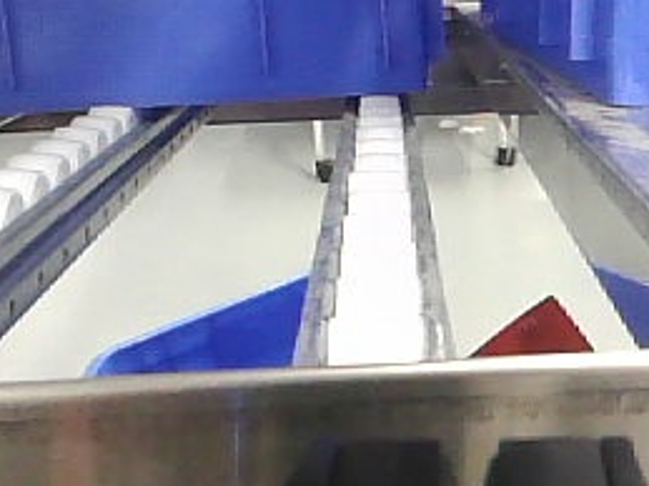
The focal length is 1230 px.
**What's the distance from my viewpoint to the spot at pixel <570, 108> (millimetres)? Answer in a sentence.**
From the viewpoint of this photo, the spot at pixel <570, 108> is 489 mm away.

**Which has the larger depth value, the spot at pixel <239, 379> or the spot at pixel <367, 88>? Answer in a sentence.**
Looking at the spot at pixel <239, 379> and the spot at pixel <367, 88>, the one further back is the spot at pixel <367, 88>.

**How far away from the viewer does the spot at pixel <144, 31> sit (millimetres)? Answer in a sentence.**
By my estimate, the spot at pixel <144, 31> is 684 mm from the camera.

